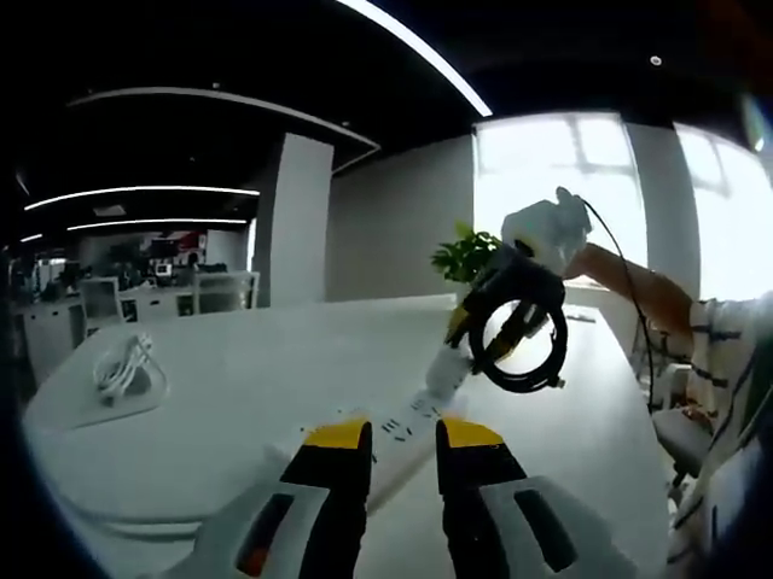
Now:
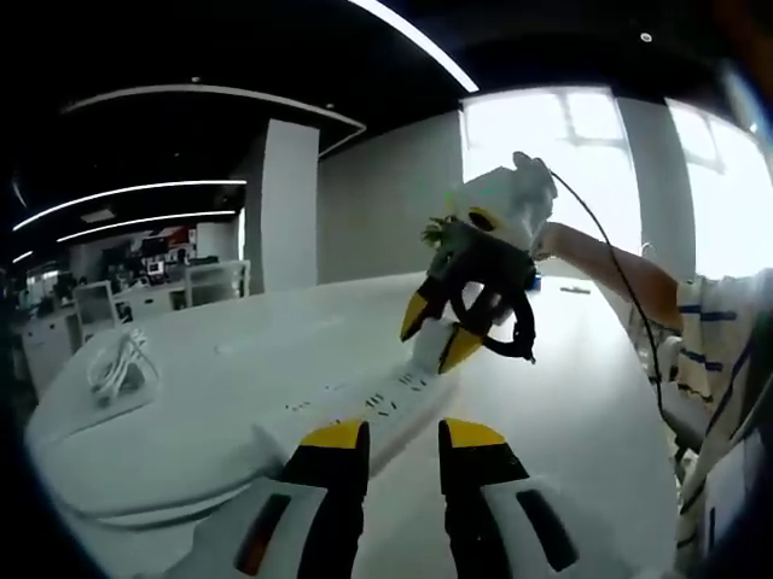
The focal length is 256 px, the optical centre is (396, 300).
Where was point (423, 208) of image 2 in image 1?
[433, 232]
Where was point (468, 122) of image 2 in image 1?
[480, 146]
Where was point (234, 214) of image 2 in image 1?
[245, 223]
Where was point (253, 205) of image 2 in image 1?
[264, 217]
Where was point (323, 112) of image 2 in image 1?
[338, 129]
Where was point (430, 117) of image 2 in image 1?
[443, 140]
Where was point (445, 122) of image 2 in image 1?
[458, 145]
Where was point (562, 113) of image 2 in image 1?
[572, 140]
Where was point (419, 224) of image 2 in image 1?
[429, 249]
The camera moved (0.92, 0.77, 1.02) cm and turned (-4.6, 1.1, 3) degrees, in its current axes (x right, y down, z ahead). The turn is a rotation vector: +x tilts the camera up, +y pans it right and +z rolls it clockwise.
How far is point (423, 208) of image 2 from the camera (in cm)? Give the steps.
Same point in image 1: (433, 232)
Lens distortion: small
Without the rotation = (433, 232) rotated by (4.6, -1.1, -3) degrees = (425, 208)
Parallax in x = 425 − 423 = 2 px, too small to triangulate
Depth ≈ 259.3 cm
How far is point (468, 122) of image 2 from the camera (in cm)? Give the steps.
Same point in image 1: (480, 146)
Lens distortion: too large to triangulate
Depth ≈ 209.3 cm
